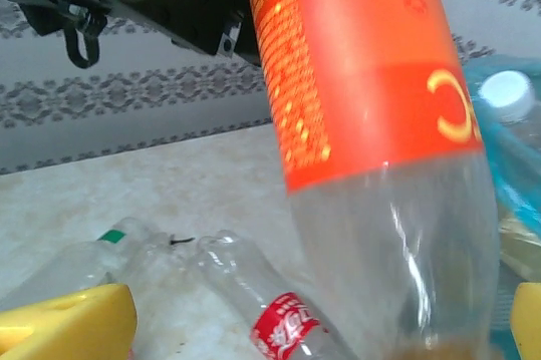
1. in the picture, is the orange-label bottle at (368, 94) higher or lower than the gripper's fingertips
Higher.
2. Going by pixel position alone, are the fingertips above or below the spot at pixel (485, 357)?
Above.
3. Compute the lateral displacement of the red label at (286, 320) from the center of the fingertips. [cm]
Left: 3.1cm.
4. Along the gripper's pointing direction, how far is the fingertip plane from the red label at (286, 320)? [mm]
About 183mm.
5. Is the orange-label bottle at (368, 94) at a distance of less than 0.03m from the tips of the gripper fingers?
Nope.
